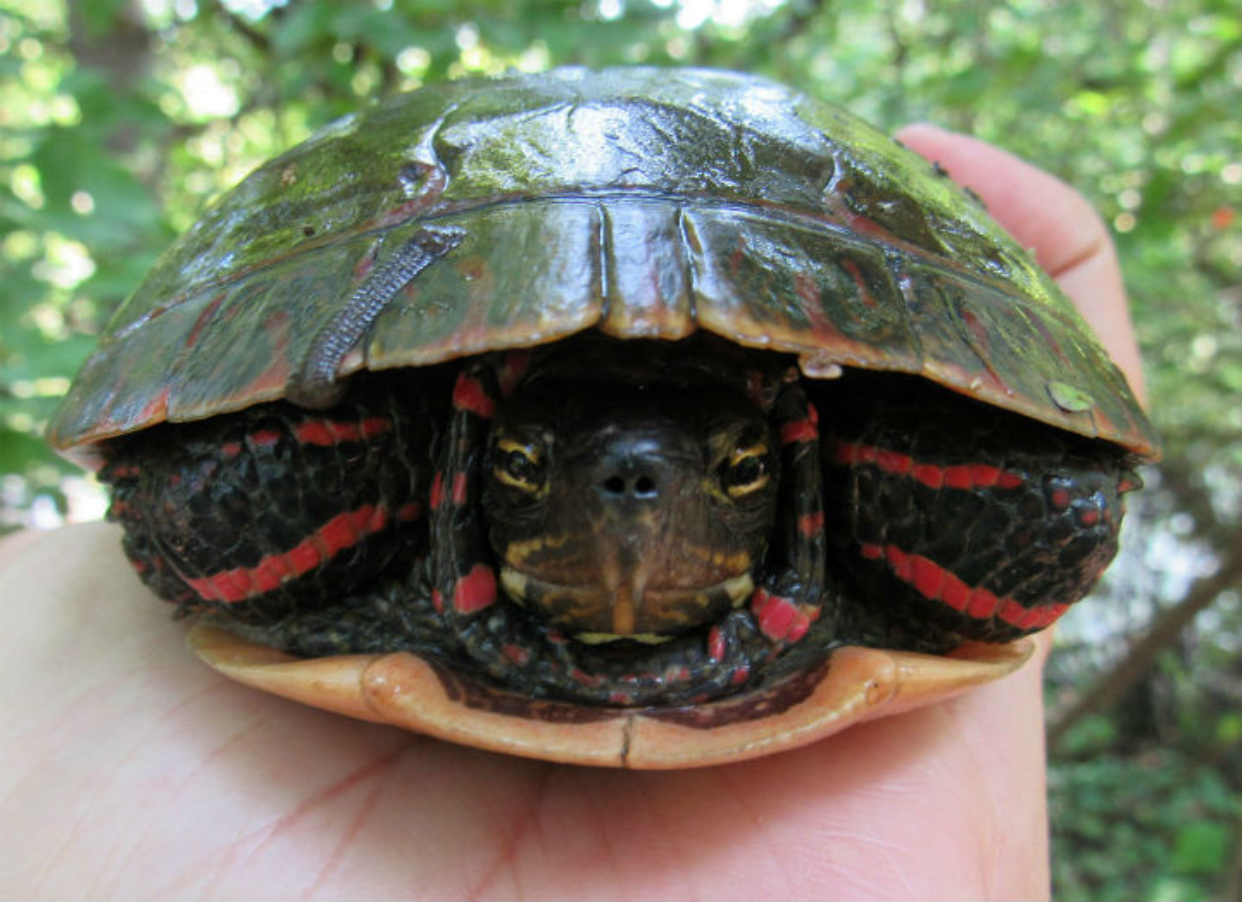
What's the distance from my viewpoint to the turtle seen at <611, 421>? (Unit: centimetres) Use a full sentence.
The camera is separated from the turtle seen at <611, 421> by 10.0 cm.

